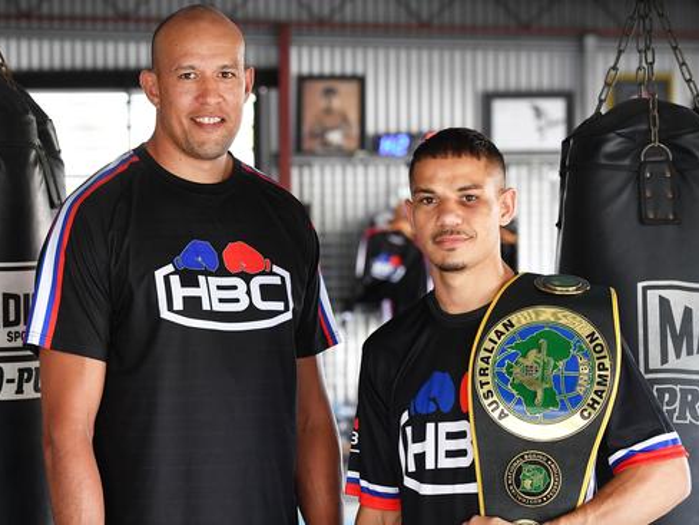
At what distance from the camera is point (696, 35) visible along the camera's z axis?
10094mm

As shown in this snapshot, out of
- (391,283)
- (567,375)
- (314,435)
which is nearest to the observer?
(567,375)

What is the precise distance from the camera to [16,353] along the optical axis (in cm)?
245

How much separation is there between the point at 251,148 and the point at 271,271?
7.60 metres

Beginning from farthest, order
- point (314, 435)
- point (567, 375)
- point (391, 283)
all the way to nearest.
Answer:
point (391, 283) > point (314, 435) > point (567, 375)

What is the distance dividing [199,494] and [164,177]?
0.64 m

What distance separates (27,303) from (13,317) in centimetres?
5

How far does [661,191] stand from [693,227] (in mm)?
111

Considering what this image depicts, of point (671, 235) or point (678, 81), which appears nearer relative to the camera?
point (671, 235)

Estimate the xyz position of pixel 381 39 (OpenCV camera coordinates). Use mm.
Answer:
(299, -2072, 9933)

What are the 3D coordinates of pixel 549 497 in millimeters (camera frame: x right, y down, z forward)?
(341, 399, 1829)

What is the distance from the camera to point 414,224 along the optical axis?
79.3 inches

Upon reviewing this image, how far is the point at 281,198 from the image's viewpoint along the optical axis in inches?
92.5

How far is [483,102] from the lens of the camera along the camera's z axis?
9973mm

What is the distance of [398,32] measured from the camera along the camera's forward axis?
9.90 m

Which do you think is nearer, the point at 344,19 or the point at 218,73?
the point at 218,73

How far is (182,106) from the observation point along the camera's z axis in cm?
216

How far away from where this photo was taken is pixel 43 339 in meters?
1.99

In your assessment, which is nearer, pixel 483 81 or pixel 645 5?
pixel 645 5

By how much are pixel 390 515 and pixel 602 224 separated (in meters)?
0.87

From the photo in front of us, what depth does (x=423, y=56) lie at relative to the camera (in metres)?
10.00

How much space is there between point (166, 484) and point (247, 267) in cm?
46

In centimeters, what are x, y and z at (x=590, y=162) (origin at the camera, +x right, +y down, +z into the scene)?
(56, -23, 250)
